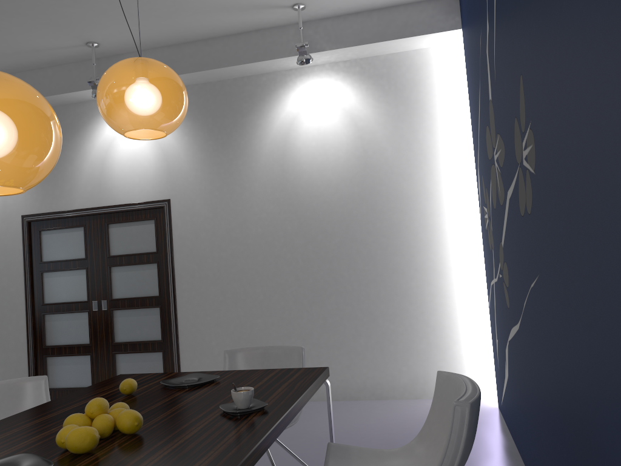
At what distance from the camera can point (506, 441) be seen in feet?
11.9

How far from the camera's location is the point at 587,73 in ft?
4.57

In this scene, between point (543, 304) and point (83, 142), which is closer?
point (543, 304)

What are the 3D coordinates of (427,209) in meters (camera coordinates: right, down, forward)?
(1.07, -0.21, 4.91)

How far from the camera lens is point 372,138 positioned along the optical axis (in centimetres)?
505

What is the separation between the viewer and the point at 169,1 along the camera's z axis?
14.3 feet

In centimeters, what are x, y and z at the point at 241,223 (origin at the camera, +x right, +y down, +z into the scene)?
(-68, -9, 530)

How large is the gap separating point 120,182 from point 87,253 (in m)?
0.83

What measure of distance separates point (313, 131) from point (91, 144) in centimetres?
241

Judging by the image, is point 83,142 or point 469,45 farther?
point 83,142

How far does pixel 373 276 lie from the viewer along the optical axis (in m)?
4.99

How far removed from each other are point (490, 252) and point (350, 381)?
1.86 m

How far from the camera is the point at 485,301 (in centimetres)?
477

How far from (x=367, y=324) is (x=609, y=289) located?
3692 millimetres

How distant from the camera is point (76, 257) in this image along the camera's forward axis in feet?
18.8

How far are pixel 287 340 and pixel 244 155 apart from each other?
1.85 m

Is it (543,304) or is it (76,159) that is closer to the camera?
(543,304)

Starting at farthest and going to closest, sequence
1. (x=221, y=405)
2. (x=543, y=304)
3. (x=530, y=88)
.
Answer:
(x=543, y=304) > (x=530, y=88) > (x=221, y=405)

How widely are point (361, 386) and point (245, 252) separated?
1.67 meters

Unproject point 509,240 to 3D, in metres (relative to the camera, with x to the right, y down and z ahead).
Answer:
(1.11, 0.04, 3.01)

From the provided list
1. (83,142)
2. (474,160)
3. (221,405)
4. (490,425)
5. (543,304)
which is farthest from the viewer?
(83,142)

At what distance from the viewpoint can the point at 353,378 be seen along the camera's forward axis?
16.4 feet

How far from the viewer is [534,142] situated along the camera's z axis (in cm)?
211
